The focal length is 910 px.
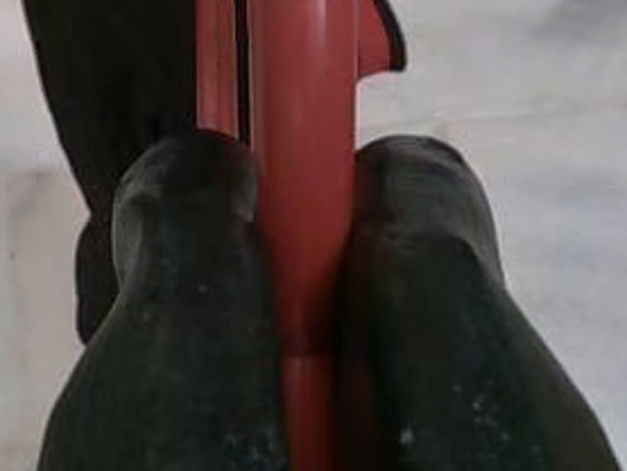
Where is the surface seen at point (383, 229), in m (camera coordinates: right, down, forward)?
(0.006, 0.000, 0.078)

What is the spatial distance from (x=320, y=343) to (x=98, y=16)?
132mm

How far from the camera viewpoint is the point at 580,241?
835mm

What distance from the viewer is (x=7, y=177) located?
0.825m

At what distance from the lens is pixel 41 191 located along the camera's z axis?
822 mm

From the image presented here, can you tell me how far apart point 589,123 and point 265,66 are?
2.766 ft

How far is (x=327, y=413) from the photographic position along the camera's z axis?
0.078 metres

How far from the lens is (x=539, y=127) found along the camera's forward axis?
2.871ft

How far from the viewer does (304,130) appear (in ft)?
0.263

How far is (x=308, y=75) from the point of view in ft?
0.264

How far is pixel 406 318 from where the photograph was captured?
0.068 metres

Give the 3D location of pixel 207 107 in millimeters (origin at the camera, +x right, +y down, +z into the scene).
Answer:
(-18, -21, 152)

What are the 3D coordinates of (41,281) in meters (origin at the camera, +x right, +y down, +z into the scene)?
(-0.242, 0.042, 0.796)

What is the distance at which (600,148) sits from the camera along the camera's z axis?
2.855 feet
